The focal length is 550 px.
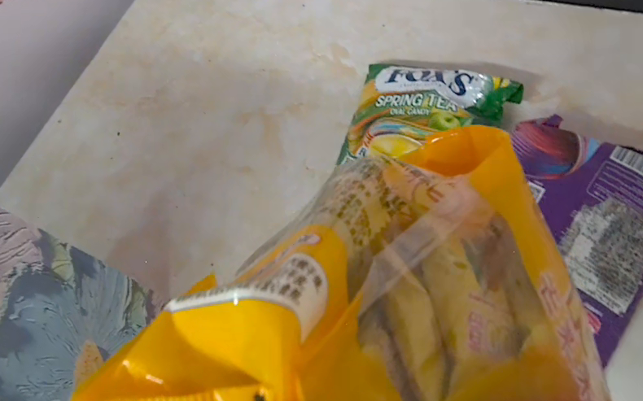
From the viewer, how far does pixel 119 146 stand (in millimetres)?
597

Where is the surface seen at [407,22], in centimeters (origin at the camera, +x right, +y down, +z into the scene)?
(8.3, -16.6, 52.7)

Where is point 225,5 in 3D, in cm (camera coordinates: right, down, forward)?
(-11.9, -22.4, 63.6)

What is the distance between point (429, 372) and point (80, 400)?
0.066 meters

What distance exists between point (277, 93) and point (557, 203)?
0.284 meters

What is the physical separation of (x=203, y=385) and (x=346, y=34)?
49.4 cm

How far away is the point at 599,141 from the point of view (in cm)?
42.0

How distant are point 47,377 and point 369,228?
27.7cm

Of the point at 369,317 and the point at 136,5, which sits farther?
the point at 136,5

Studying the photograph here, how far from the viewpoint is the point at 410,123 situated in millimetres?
433

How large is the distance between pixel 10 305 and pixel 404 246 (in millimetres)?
252

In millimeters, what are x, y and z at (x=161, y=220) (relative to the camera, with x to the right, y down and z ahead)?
(-158, 15, 532)

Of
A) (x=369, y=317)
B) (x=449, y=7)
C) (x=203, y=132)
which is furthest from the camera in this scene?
(x=203, y=132)

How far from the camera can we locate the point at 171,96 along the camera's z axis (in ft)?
1.976

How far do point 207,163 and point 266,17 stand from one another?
17.9 cm

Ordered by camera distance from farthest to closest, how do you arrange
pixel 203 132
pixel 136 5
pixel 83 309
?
pixel 136 5, pixel 203 132, pixel 83 309

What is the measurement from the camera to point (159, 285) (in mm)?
500

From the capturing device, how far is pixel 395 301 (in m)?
0.115

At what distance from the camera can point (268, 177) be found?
0.510m

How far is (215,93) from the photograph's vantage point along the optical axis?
57.9 cm

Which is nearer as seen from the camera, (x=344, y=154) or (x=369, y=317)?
(x=369, y=317)

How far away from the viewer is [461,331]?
0.403 feet

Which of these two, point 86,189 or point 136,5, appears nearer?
point 86,189
